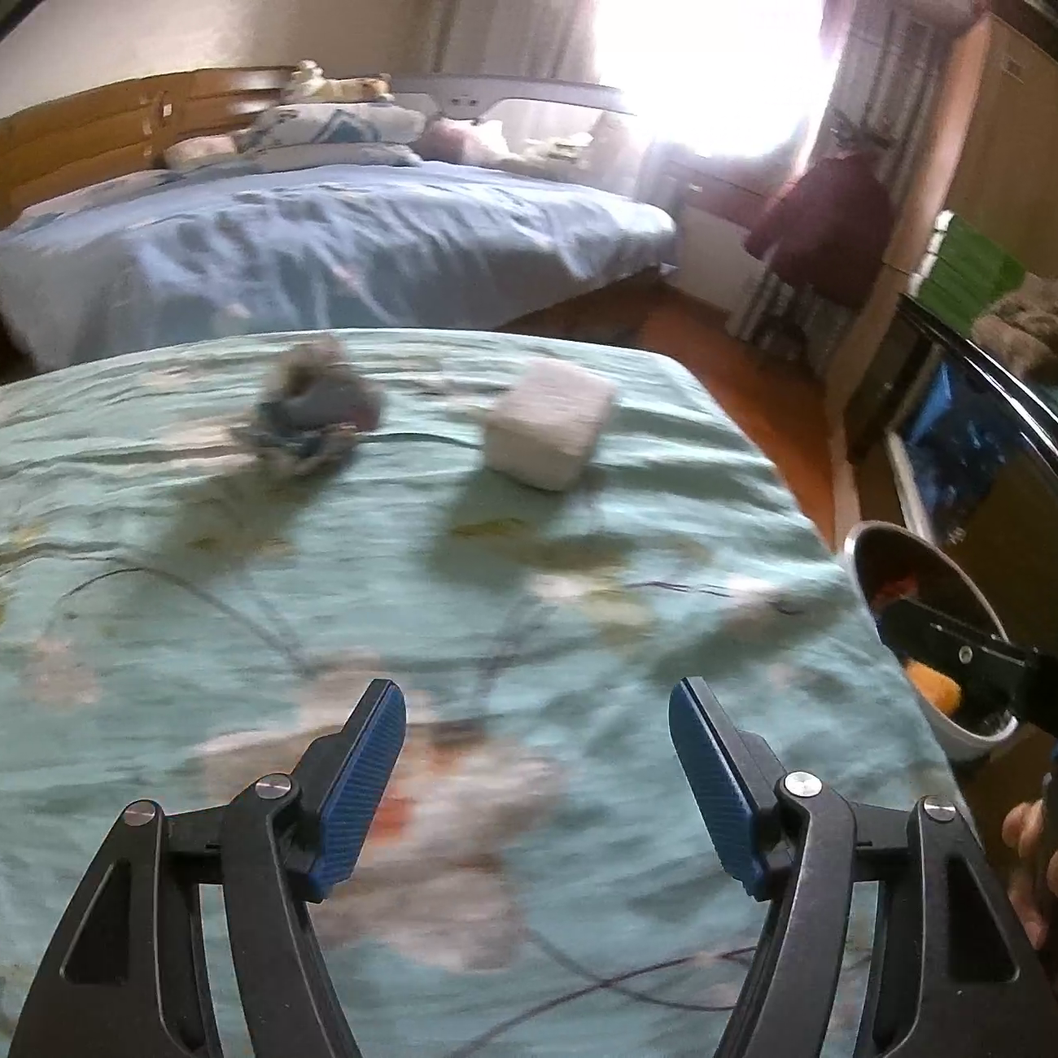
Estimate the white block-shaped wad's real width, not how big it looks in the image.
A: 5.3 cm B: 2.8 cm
A
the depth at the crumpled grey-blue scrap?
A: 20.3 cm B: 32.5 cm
A
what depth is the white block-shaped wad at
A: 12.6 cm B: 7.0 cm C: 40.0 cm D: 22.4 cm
D
